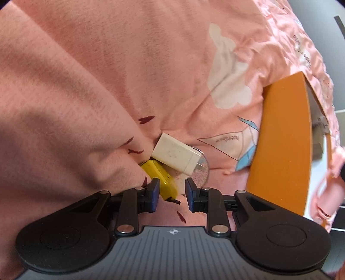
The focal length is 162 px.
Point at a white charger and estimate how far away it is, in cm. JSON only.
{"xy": [175, 154], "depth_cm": 19.3}
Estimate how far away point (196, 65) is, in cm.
16.1
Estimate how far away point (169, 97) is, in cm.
15.2
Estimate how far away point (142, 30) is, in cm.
8.4
